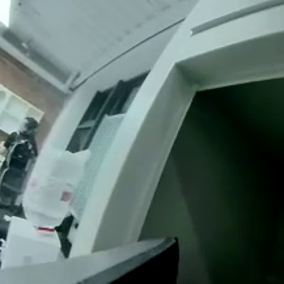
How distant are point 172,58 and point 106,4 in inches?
102.39

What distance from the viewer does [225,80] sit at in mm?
120

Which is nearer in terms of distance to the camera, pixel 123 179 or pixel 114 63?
pixel 123 179

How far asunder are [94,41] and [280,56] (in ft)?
11.133

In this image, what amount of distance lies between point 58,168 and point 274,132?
1.191 meters

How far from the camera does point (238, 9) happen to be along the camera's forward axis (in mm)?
107

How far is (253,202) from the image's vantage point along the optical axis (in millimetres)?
258

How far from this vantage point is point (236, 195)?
232mm

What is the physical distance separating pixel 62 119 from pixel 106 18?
190.8 centimetres

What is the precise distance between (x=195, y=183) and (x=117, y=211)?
0.328 ft

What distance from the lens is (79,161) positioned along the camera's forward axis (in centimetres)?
126.9

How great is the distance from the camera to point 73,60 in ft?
12.936

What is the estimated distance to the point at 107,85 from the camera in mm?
3588

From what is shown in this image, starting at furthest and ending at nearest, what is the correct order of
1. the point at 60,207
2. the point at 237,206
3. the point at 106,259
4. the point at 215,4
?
the point at 60,207, the point at 237,206, the point at 215,4, the point at 106,259

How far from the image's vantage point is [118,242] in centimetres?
12.1

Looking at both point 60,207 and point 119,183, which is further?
point 60,207

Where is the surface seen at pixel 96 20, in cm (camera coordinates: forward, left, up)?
(255.3, 70.4, 155.2)

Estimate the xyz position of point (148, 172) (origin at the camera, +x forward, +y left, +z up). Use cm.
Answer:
(13.1, -0.4, -1.9)

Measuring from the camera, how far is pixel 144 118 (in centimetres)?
13.2

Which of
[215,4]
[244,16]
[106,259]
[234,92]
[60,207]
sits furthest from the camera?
[60,207]

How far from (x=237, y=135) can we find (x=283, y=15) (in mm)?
174

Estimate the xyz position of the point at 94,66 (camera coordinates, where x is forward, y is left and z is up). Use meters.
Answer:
(3.477, 0.847, 1.251)

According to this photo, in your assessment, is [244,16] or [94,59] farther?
[94,59]
